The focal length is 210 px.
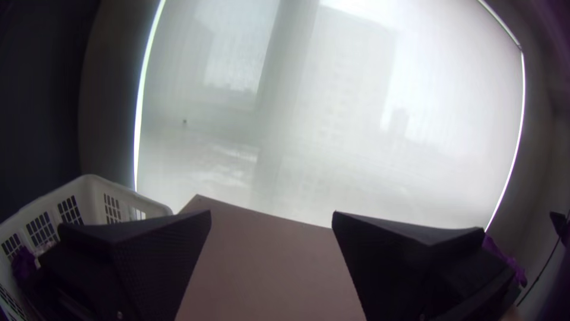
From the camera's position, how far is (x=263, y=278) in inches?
13.87

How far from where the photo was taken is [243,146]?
26.08 inches

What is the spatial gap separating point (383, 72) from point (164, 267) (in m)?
0.706

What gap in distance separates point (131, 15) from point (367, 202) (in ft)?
4.066

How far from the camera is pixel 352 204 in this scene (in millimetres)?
675

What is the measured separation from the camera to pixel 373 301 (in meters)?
0.063

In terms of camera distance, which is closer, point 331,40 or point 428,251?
point 428,251

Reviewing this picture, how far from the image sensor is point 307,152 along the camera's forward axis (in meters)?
0.644

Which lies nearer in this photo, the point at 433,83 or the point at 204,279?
the point at 204,279

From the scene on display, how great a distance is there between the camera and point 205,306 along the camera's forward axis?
0.262 meters

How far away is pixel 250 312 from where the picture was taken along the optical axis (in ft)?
0.895

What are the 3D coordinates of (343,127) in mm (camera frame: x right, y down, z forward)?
(228, -116, 607)

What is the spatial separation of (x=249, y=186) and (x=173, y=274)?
0.634 m

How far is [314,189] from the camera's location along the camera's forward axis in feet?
2.219

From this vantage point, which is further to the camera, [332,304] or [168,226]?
[332,304]

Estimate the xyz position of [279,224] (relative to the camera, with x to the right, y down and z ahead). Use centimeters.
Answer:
(2.4, 16.2, 53.8)

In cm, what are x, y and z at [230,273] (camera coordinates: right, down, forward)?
(-7.6, 20.7, 34.4)

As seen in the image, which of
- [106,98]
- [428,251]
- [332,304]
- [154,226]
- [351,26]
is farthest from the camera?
[106,98]

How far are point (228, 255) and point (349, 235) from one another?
0.362 meters

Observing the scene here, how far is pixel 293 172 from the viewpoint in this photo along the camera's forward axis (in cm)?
66.9

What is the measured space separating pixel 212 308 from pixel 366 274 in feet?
0.983

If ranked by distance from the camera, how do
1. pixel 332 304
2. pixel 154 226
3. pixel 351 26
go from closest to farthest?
1. pixel 154 226
2. pixel 332 304
3. pixel 351 26

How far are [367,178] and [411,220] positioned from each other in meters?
0.304
